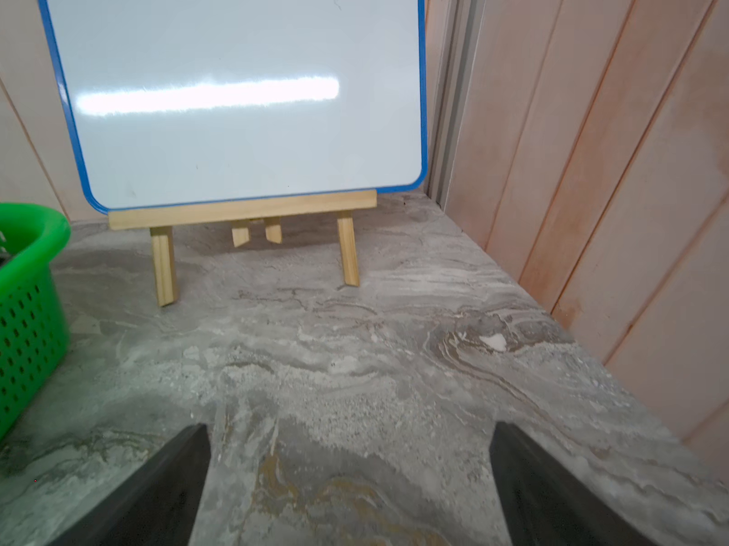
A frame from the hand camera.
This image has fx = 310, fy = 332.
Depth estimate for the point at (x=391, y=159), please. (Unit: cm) Approximately 28.5 cm
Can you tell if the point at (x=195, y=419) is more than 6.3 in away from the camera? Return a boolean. True
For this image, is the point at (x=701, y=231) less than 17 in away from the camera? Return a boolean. True
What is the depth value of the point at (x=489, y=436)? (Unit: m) Approximately 0.207 m
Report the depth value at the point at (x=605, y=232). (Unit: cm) Approximately 28.6 cm
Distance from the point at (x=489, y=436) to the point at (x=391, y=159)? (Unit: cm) Approximately 22.2 cm
